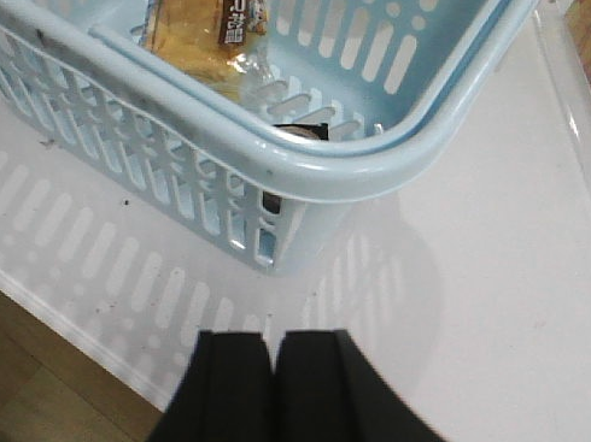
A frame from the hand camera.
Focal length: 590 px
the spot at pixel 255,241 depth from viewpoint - 34 centimeters
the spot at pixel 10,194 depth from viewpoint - 40 centimeters
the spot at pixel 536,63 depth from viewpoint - 52 centimeters
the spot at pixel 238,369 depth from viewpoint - 10 centimeters
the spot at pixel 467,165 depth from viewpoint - 46 centimeters
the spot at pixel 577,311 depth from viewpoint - 42 centimeters
